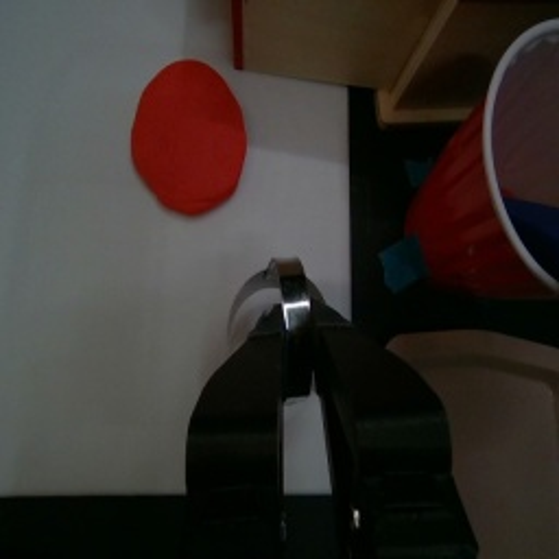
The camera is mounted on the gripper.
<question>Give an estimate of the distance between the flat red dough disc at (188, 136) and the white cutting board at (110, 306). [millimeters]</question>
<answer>98 mm</answer>
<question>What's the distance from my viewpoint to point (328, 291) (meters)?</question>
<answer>Maybe 0.233 m.</answer>
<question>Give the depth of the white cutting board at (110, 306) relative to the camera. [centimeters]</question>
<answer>21.9 cm, roughly.</answer>
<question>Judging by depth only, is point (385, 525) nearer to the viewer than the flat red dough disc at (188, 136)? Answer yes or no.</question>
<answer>yes</answer>
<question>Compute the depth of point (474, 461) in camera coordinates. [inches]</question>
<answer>Roughly 9.1 in from the viewpoint.</answer>
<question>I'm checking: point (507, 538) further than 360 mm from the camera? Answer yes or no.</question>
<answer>no</answer>
